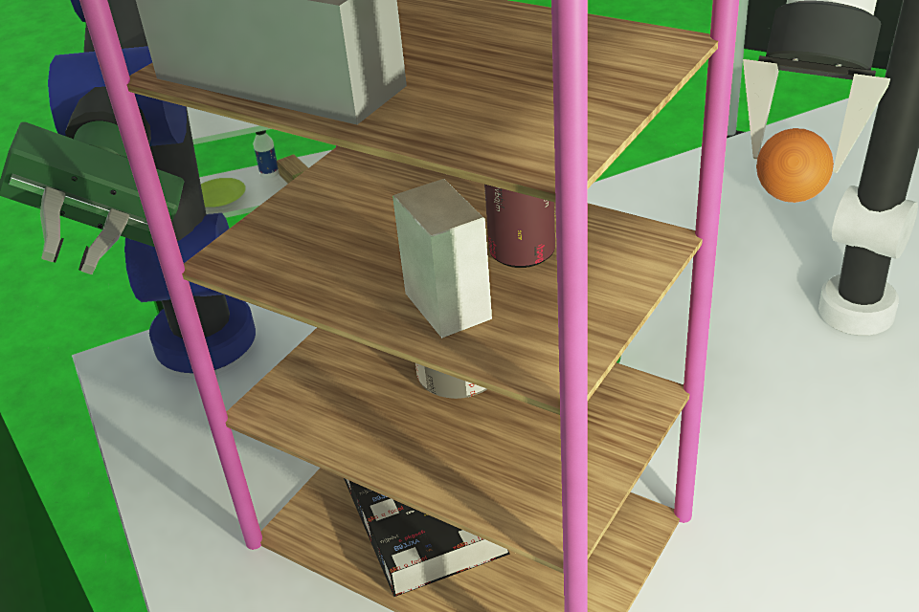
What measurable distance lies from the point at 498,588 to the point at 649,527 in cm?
16.5

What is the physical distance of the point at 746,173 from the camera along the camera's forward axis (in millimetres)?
1561

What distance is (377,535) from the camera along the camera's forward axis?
1.02 metres

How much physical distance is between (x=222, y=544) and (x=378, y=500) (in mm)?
170

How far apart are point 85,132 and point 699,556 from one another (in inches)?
27.57

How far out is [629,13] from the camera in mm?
3886

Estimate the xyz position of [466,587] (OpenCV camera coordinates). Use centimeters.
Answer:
(0.7, 26.8, 101.1)

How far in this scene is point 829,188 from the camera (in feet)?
4.96

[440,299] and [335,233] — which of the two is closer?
[440,299]

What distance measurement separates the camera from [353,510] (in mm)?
1098

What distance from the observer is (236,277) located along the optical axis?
855 millimetres

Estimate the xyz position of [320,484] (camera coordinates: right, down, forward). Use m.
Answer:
(-0.148, 0.190, 1.130)

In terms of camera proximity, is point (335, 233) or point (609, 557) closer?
point (335, 233)

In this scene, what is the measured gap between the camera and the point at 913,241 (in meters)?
1.40

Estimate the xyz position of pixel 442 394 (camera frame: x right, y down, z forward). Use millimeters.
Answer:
(-15, 80, 964)

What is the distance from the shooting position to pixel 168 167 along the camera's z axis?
1189 millimetres

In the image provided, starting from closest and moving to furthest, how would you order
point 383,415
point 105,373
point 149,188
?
1. point 149,188
2. point 383,415
3. point 105,373

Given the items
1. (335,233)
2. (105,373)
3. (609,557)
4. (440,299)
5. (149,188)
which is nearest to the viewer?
(440,299)

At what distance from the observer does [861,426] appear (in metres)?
1.15

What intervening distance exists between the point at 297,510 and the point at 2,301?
1.95m

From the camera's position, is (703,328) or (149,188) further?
(703,328)

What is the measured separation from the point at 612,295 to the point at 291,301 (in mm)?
247

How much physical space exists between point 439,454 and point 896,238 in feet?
1.94
